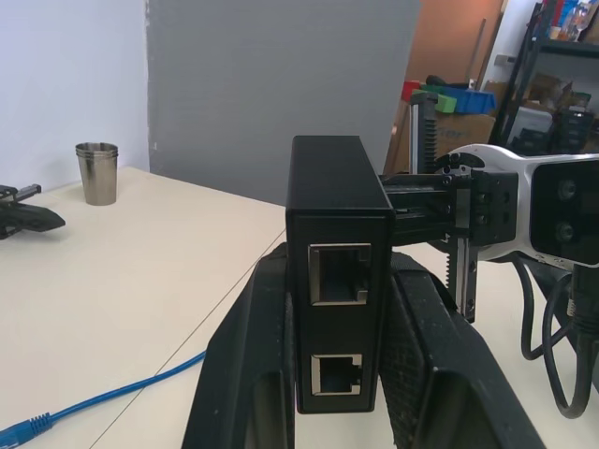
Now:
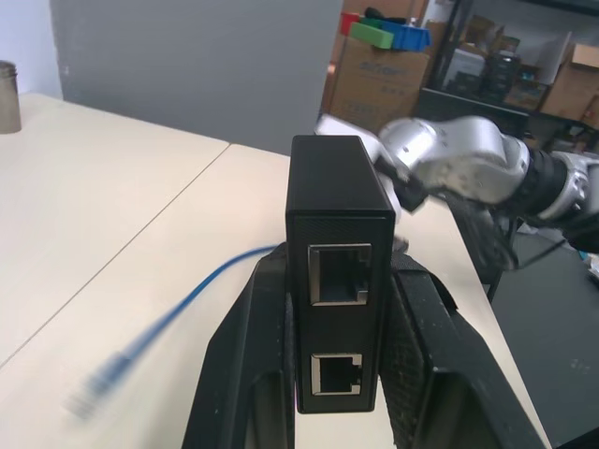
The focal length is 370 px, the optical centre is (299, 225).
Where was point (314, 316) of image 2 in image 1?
on the gripper
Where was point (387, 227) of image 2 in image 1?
on the gripper
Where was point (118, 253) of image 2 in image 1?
[202, 328]
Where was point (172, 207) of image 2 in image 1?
hidden
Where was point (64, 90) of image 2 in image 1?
[151, 163]
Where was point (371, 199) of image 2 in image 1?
on the gripper
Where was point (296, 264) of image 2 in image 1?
on the gripper
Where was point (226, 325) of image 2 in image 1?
on the gripper
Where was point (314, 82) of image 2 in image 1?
[383, 151]
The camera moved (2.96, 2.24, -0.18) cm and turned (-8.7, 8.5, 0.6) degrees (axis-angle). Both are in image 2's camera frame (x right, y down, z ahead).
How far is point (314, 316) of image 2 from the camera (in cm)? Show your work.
Match in image 1: it moves with the camera, so can't triangulate
Estimated depth ≈ 7.5 cm
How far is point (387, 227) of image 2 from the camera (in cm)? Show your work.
Match in image 1: it moves with the camera, so can't triangulate
Estimated depth ≈ 7.0 cm
